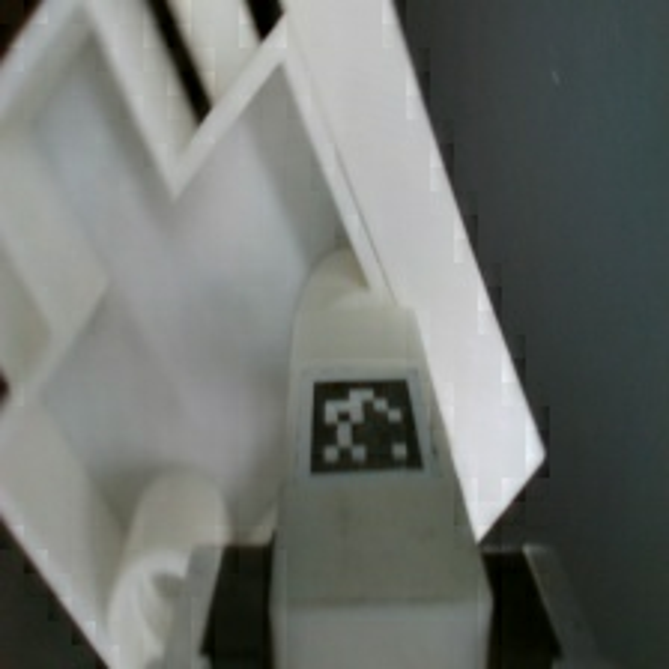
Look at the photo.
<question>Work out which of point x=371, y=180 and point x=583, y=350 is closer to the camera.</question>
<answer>Point x=371, y=180 is in front.</answer>
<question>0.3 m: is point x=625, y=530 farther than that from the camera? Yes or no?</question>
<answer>No.</answer>
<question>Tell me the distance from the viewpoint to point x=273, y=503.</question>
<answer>It's roughly 0.166 m from the lens.</answer>
